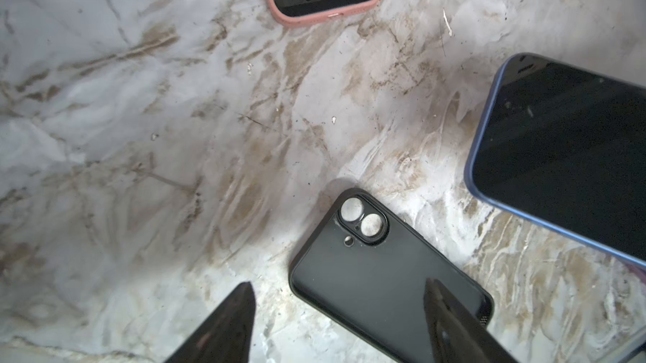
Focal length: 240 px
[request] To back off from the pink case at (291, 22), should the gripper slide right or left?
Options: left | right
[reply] right
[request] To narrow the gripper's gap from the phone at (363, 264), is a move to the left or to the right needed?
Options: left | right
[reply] right
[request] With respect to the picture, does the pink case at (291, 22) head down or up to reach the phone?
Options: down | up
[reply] down
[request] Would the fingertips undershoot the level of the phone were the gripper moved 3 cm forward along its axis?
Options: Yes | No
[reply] Yes
